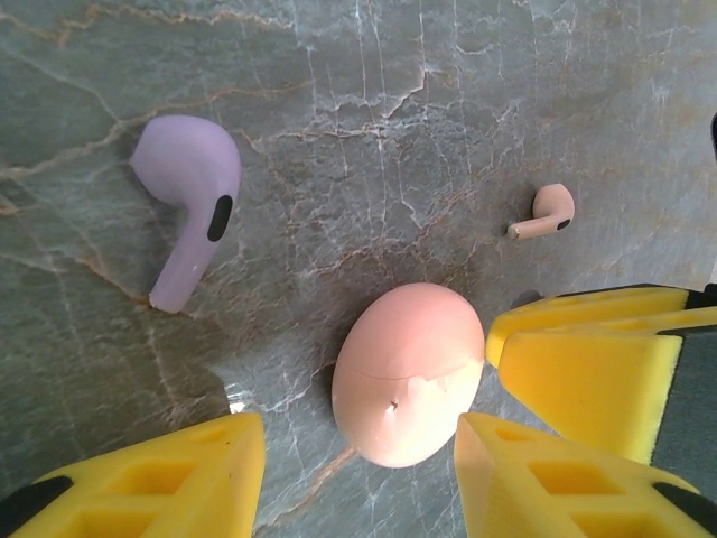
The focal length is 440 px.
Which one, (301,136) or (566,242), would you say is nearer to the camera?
(301,136)

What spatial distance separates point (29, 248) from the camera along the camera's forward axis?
0.065 metres

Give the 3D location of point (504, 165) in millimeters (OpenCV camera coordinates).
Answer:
(52, -36, 150)

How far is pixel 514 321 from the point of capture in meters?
0.140

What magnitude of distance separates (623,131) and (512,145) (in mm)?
111

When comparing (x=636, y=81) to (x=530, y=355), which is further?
(x=636, y=81)

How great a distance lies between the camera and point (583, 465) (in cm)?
6.8

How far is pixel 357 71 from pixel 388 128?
16 millimetres

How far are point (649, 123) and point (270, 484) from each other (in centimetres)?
26.9

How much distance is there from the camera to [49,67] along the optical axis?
62 mm

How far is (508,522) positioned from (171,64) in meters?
0.089

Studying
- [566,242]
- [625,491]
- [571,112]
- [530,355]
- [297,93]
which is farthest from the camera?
[566,242]

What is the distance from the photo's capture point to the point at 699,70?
0.957ft

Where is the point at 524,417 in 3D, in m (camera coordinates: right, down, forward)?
(0.082, 0.071, 0.210)

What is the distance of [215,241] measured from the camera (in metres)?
0.072

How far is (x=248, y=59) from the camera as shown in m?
0.082

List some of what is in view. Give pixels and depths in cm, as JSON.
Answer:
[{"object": "closed salmon-pink charging case", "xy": [410, 371], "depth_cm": 10.5}, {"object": "salmon-pink earbud", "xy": [547, 212], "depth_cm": 16.4}, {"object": "lilac earbud", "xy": [199, 163], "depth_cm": 6.8}]

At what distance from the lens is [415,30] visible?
109 mm
